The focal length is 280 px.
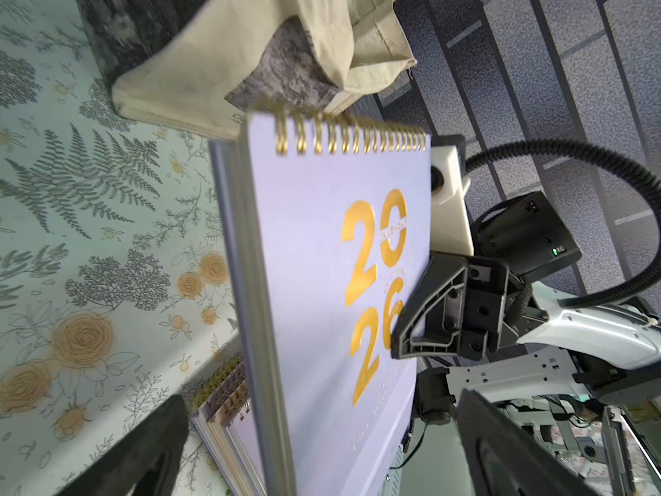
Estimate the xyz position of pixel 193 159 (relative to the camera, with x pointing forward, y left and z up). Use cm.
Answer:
(38.0, 19.1, 11.5)

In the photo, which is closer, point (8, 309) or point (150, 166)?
point (8, 309)

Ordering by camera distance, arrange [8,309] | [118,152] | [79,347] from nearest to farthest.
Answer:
[8,309]
[79,347]
[118,152]

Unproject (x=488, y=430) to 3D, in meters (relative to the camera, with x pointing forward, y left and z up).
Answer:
(0.079, -0.044, -0.047)

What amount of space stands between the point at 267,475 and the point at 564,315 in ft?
1.114

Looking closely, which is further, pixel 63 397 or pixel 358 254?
pixel 63 397

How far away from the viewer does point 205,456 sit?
26.7cm

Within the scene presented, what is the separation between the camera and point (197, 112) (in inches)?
14.57

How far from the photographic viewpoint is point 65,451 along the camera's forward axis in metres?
0.191

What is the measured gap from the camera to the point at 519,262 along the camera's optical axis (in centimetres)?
25.0

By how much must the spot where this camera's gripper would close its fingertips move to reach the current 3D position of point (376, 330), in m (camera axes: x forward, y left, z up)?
(0.037, -0.025, 0.013)

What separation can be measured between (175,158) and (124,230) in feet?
0.405

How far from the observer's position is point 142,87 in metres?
0.308

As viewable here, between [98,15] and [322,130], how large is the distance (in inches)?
16.42

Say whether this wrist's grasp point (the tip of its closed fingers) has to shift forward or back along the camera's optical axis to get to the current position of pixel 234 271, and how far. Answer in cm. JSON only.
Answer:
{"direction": "back", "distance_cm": 3.5}

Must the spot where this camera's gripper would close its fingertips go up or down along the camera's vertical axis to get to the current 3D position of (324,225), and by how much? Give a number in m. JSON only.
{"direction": "up", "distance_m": 0.056}

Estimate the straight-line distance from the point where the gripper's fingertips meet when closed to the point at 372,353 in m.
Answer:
0.043

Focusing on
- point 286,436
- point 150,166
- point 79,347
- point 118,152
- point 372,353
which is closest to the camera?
point 286,436

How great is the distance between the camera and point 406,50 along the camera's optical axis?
448mm

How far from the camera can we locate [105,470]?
0.201 ft

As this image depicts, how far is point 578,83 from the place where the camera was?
597 millimetres

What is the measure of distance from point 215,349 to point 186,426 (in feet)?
0.790

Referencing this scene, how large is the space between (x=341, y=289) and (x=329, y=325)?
1.2cm

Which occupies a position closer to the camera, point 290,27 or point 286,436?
point 286,436

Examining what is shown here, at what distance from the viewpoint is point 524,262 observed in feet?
0.811

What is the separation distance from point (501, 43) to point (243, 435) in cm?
81.2

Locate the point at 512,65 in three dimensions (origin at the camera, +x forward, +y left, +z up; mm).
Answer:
(618, -395, 372)
